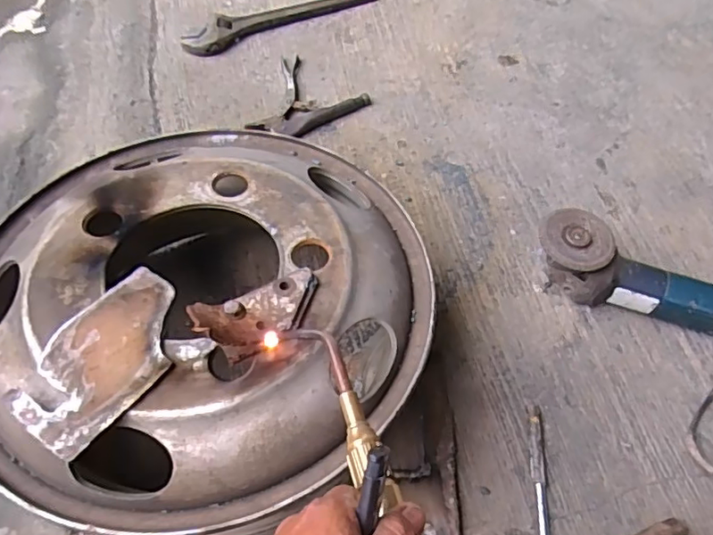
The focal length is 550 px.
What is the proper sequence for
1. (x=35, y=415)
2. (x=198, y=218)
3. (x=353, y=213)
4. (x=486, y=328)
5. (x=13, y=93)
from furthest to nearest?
(x=13, y=93) → (x=198, y=218) → (x=486, y=328) → (x=353, y=213) → (x=35, y=415)

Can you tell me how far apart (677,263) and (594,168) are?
0.672ft

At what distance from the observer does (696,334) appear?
2.277ft

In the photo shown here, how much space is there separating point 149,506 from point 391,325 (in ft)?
0.787

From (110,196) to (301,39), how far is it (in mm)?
629

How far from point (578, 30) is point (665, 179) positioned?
1.319 ft

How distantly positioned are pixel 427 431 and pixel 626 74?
2.604 feet

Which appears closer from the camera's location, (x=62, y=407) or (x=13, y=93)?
(x=62, y=407)

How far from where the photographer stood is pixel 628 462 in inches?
23.78

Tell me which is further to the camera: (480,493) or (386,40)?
(386,40)

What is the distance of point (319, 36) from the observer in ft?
3.512

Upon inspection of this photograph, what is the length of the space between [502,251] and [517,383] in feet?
0.678

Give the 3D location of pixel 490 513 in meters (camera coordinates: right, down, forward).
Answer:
(0.147, 0.270, 0.581)

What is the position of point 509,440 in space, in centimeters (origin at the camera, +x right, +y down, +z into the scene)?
(18.0, 20.3, 62.4)

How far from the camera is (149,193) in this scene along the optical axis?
565 mm

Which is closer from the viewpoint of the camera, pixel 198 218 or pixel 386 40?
pixel 198 218

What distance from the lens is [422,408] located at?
0.641 meters

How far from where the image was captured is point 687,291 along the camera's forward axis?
659 mm

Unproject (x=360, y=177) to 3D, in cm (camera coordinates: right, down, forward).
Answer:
(0.5, -10.0, 63.1)

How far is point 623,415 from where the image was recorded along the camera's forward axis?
0.635 m

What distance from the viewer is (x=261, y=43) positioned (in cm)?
105.0

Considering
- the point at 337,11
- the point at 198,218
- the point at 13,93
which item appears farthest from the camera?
the point at 337,11

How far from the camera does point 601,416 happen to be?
2.087 feet
